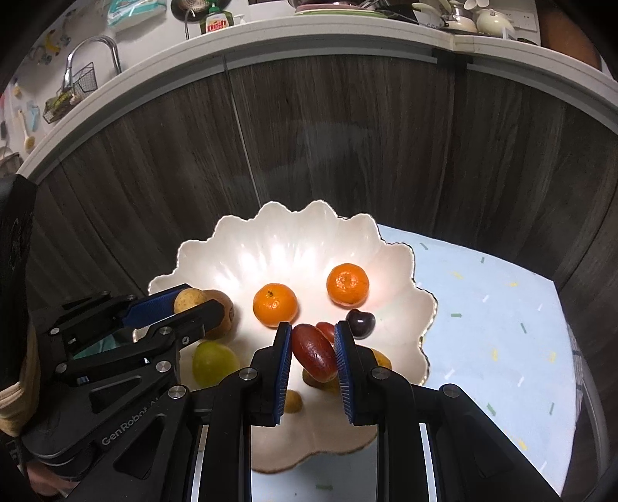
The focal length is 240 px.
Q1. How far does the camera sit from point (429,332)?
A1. about 9.1 in

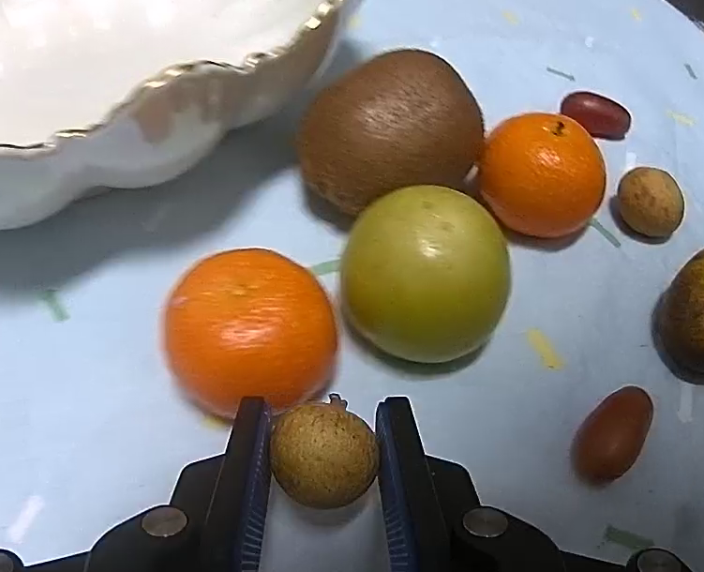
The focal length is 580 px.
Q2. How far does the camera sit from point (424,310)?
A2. about 5.6 in

